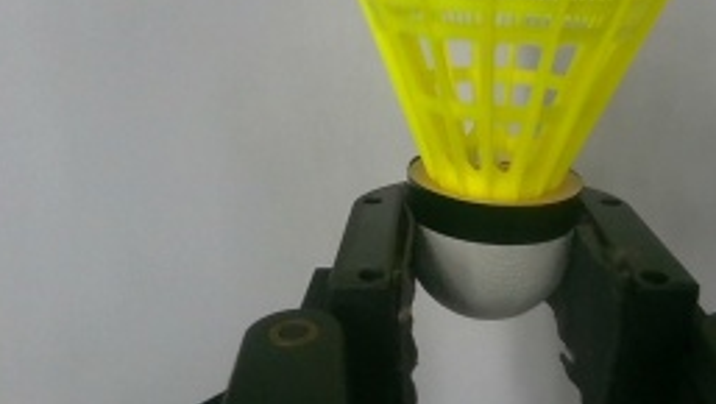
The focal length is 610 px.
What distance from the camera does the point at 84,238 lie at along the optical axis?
0.203m

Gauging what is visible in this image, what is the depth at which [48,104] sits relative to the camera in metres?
0.209

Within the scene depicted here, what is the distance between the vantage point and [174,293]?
196 millimetres

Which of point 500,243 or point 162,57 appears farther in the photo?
point 162,57

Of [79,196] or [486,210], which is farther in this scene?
[79,196]

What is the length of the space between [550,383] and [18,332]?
6.60 inches

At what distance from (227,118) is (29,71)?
0.230 feet

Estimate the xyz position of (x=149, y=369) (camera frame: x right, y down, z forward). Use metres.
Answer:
(-0.064, 0.052, 0.196)

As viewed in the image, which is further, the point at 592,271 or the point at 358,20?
the point at 358,20

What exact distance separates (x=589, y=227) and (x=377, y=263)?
0.109ft

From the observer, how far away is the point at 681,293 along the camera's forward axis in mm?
68

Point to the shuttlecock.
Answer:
(519, 26)

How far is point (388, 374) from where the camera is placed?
7.2cm

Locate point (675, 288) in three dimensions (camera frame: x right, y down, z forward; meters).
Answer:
(0.038, 0.010, 0.068)

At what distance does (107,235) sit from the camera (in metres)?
0.201

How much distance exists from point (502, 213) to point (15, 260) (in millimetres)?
184

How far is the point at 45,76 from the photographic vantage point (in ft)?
0.688

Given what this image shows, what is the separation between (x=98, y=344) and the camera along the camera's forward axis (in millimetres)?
200
